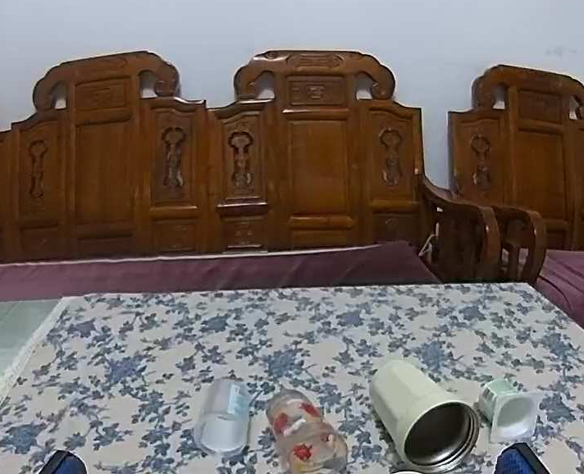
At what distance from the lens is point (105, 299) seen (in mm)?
941

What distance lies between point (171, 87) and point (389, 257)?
2.942 feet

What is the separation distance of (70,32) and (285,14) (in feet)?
2.45

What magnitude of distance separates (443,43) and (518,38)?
306 millimetres

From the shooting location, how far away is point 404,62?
1.64m

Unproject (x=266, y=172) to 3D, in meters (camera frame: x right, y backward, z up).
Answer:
(-0.081, -1.630, 0.210)

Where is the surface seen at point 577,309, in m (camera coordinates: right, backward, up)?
(0.721, -1.117, -0.161)

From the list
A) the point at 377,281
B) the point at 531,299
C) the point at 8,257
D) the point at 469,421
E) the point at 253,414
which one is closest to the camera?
the point at 469,421

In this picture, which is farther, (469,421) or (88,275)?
(88,275)

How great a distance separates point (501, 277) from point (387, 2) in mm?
1027

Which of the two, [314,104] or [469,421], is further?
[314,104]

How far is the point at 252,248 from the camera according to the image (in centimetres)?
163.1

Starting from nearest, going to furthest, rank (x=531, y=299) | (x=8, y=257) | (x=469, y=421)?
(x=469, y=421) → (x=531, y=299) → (x=8, y=257)

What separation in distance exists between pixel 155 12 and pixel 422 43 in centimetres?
91.0

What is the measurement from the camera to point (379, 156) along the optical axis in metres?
1.64

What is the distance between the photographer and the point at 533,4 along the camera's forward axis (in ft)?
5.23

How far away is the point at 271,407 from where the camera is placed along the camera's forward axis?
1.783 feet

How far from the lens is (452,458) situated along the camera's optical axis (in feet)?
1.61

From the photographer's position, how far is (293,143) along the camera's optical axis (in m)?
1.63

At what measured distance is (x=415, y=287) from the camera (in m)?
1.00

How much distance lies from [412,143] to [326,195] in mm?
343

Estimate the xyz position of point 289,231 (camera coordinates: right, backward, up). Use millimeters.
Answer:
(-7, -1634, 17)

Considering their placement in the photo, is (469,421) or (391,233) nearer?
(469,421)
